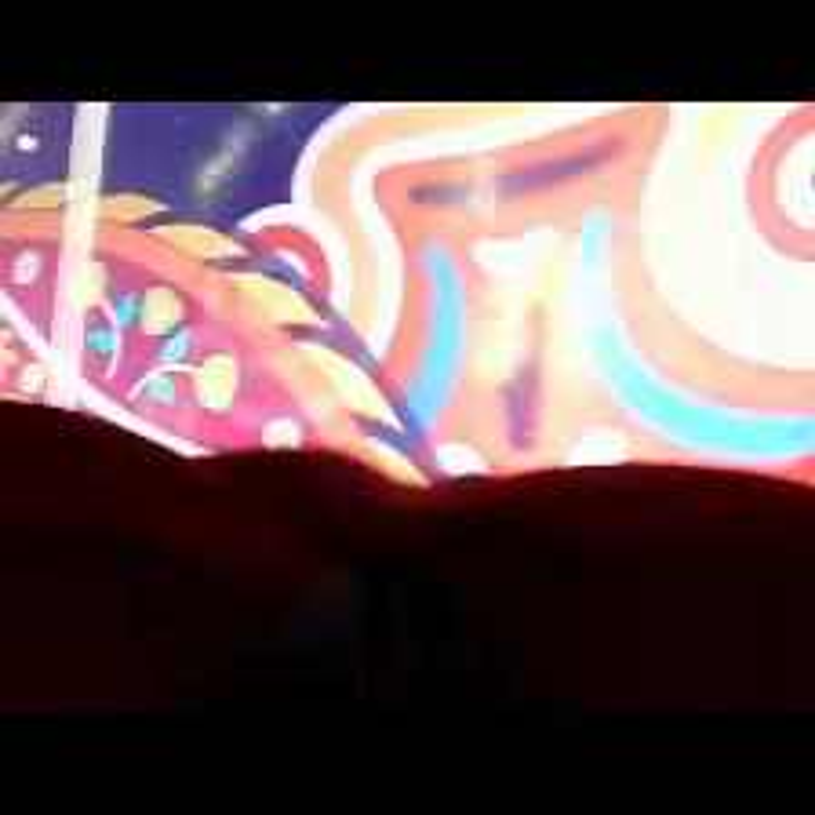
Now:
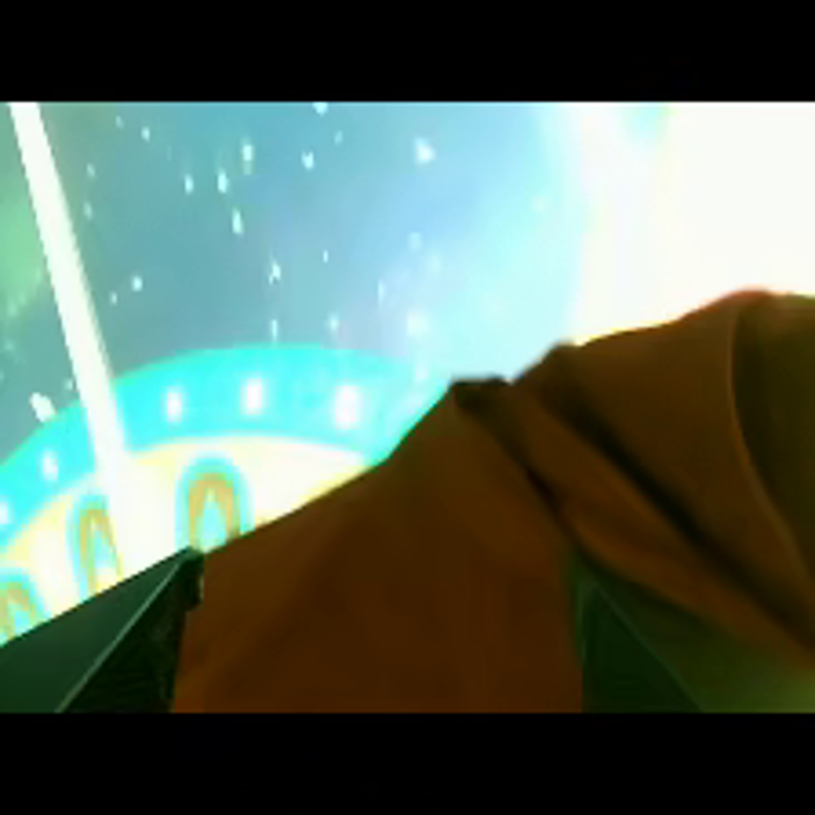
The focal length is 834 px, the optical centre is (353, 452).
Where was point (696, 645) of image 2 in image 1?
on the gripper
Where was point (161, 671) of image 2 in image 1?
on the gripper
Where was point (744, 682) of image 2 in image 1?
on the gripper
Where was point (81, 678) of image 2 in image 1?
on the gripper
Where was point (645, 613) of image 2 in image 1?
on the gripper
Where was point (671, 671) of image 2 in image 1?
on the gripper
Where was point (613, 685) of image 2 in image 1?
on the gripper
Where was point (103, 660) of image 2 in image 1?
on the gripper
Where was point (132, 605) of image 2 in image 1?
on the gripper
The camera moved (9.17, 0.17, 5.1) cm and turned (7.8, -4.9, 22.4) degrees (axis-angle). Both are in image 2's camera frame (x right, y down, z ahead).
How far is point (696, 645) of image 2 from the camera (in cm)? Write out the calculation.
Match in image 1: it moves with the camera, so can't triangulate
Estimated depth ≈ 12.2 cm
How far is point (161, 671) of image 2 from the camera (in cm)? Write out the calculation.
Match in image 1: it moves with the camera, so can't triangulate
Estimated depth ≈ 14.8 cm
